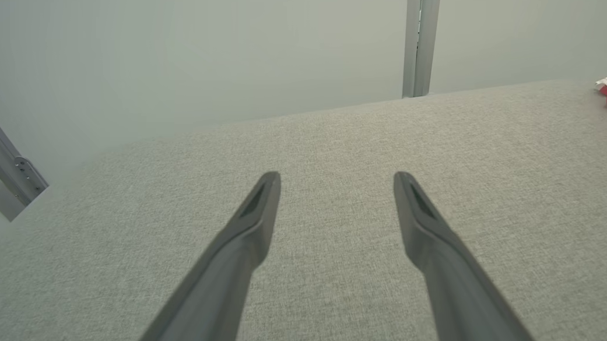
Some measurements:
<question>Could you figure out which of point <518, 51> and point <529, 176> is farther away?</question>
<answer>Point <518, 51> lies farther out.</answer>
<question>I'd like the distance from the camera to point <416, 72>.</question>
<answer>67.5 centimeters, roughly.</answer>
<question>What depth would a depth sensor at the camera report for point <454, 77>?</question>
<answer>Roughly 68.6 centimeters.</answer>
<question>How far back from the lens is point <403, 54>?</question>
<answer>64.8 centimeters or so.</answer>
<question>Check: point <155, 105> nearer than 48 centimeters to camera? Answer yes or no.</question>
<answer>No.</answer>
